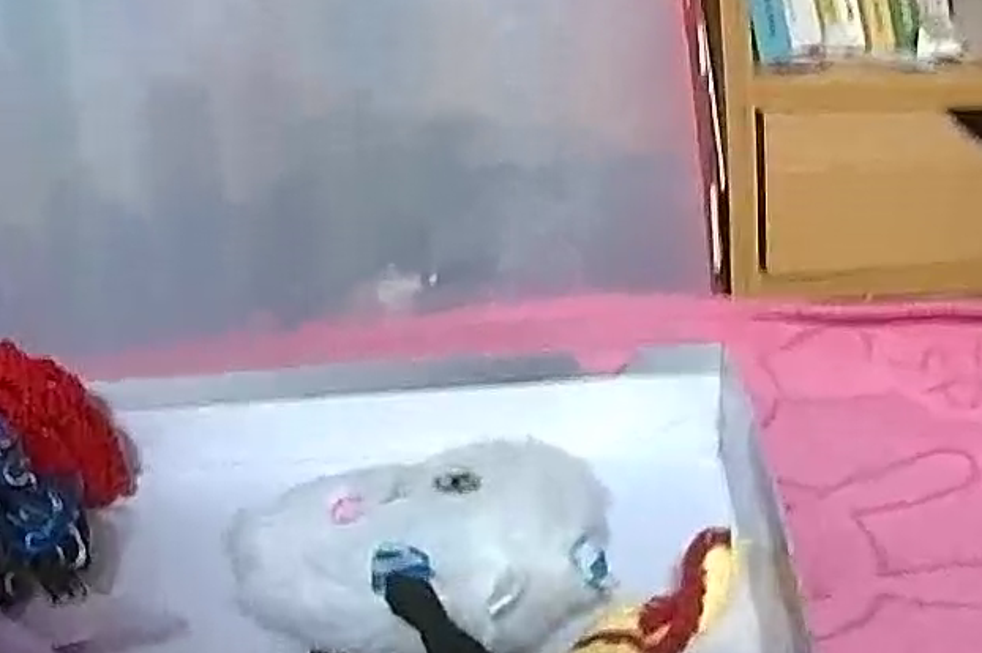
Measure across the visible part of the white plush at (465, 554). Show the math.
Real size ≈ 8.5 cm
Edge pixels: (229, 554), (607, 554)
Apparent size = 607 − 229 = 378 px
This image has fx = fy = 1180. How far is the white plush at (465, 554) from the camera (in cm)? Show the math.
Distance = focal length × real size ÷ apparent size = 1180 × 8.5 ÷ 378 = 26.5 cm
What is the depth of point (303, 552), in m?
0.259
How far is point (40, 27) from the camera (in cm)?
41.9
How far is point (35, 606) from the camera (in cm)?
31.0
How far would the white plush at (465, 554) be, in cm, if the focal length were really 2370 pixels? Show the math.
Distance = focal length × real size ÷ apparent size = 2370 × 8.5 ÷ 378 = 53.3 cm
